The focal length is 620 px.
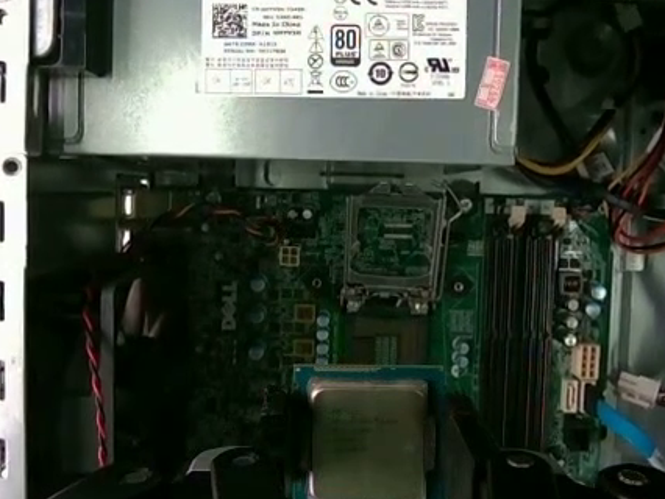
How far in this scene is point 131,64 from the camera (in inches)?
7.08

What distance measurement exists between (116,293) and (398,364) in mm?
180

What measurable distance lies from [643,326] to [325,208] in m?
0.191

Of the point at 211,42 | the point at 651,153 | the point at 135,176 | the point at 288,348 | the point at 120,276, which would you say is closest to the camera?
the point at 211,42

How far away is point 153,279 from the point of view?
10.12 inches

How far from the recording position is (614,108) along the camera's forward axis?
0.273 m

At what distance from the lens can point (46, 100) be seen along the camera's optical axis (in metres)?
0.177

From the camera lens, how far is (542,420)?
1.078 ft

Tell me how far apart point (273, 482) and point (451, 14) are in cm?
13.8

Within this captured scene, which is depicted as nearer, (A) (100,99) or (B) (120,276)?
(A) (100,99)

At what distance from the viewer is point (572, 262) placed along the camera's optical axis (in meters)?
0.325

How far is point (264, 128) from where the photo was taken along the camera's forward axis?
0.182 metres

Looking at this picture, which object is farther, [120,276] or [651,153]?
[651,153]

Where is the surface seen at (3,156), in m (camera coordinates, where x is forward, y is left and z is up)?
(0.168, 0.089, 0.025)

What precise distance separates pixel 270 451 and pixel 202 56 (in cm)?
11.3

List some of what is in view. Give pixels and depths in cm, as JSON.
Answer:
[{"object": "open metal-framed socket", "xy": [392, 250], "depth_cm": 32.6}, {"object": "cpu", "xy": [367, 434], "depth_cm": 15.7}, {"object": "grey power supply", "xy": [316, 21], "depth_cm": 17.8}]

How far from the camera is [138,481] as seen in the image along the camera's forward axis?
4.05 inches

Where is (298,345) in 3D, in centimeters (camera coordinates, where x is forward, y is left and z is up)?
(32.6, 1.7, -5.0)
